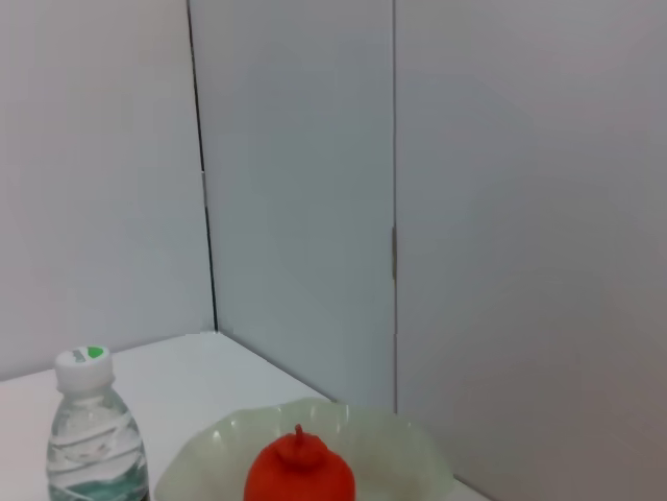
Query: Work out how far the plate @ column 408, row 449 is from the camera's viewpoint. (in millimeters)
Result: 522mm
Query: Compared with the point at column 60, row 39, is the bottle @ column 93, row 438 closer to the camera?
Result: Yep
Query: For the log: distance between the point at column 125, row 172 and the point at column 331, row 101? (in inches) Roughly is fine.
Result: 13in
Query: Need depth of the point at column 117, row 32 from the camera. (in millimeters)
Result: 782mm
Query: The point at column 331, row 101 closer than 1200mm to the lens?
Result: Yep
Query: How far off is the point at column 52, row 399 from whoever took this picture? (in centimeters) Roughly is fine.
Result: 73cm
